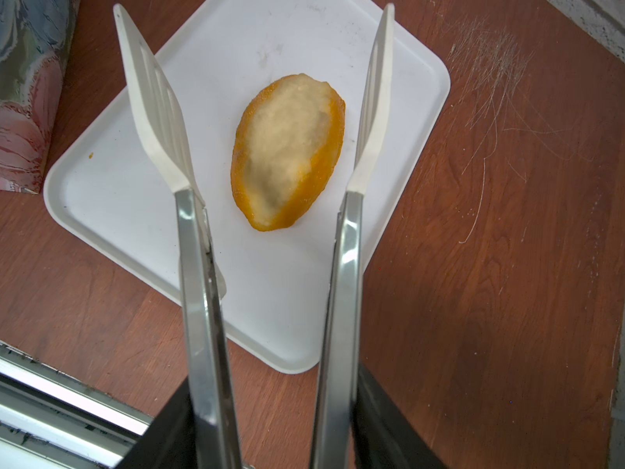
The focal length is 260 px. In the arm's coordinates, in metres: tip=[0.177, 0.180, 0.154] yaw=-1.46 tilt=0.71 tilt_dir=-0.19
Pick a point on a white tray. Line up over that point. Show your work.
White tray: pixel (242, 43)
Where the gripper would land: (282, 380)
Gap right in the image: about -0.011 m
Gap up in the image: about 0.266 m
Image right, in the arm's axes = (cos(yaw), sin(yaw)) = (cos(-1.46), sin(-1.46)) = (0.111, -0.994)
Image up, in the arm's axes = (-sin(yaw), cos(yaw)) = (0.994, 0.111)
Move = gap right * image right + gap up * image up = -0.011 * (0.111, -0.994) + 0.266 * (0.994, 0.111) = (0.263, 0.040) m
New position = tip + move = (0.177, 0.180) + (0.263, 0.040) = (0.440, 0.220) m
Distance to move = sqrt(0.263^2 + 0.040^2) = 0.266 m
Lined up to begin with (within 0.02 m)? 0.266 >= 0.02, so no
